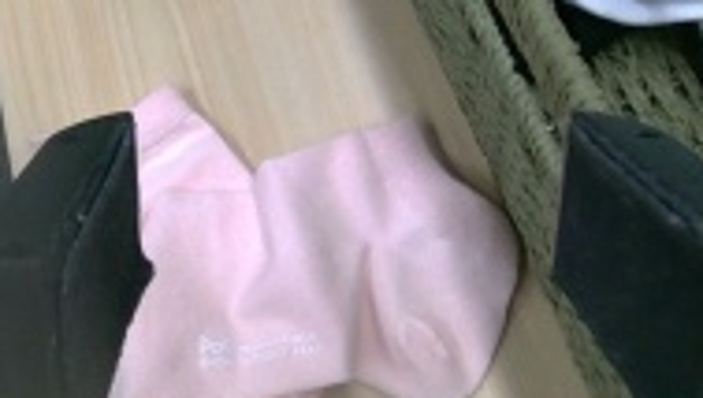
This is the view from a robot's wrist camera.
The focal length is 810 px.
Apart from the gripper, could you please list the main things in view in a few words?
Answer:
Pink sock, woven basket, wood-look surface
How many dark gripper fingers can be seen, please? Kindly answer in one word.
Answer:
Two
I'm checking: the pink socks seen at (x=310, y=277) further than 600 millimetres from the camera? Yes or no?
Answer:
no
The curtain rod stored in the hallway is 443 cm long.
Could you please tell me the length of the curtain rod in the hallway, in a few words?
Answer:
443 cm
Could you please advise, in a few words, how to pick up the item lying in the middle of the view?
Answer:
Pinch a fold gently and lift
